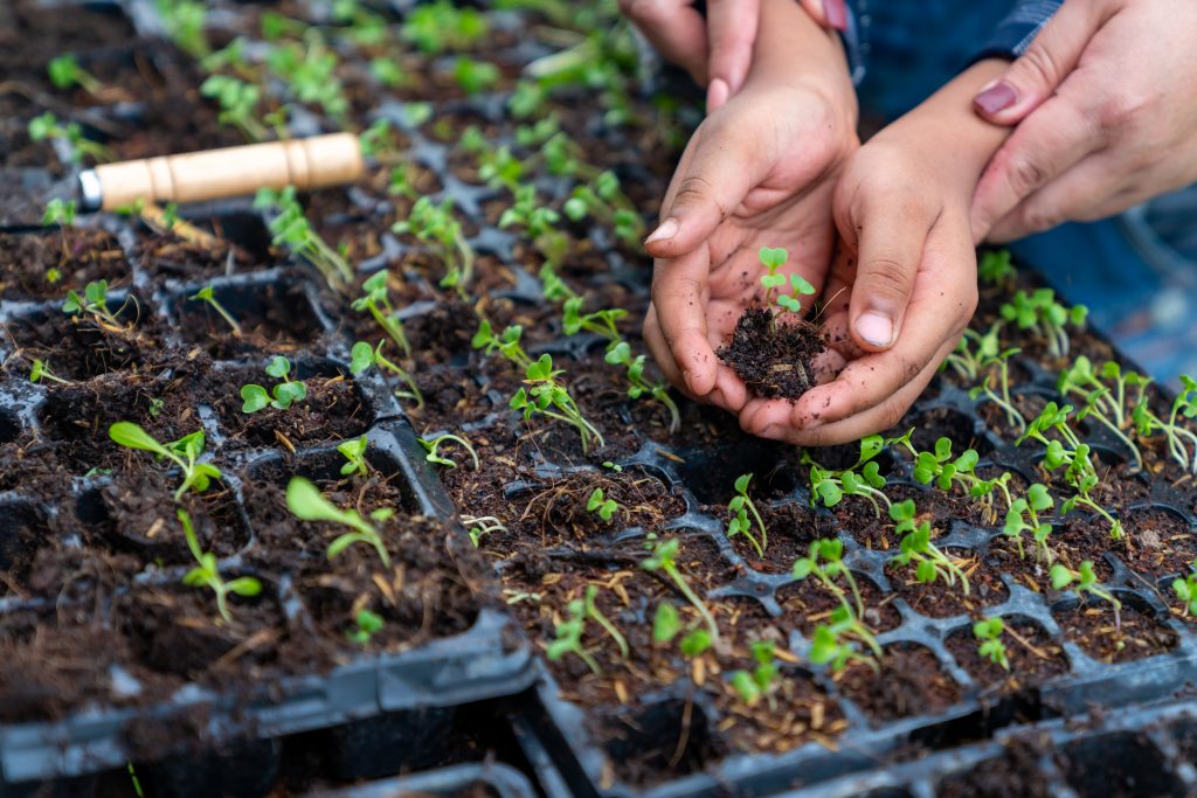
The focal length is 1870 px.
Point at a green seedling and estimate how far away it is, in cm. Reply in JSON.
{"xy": [1070, 462], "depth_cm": 58.1}
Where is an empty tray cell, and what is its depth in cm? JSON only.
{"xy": [253, 316], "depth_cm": 63.6}
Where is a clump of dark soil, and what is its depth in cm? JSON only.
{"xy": [774, 354], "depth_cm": 57.3}
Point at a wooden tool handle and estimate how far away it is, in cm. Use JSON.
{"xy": [232, 171], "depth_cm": 67.8}
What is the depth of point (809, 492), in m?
0.573
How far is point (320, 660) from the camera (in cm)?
47.7
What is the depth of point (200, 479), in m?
0.533
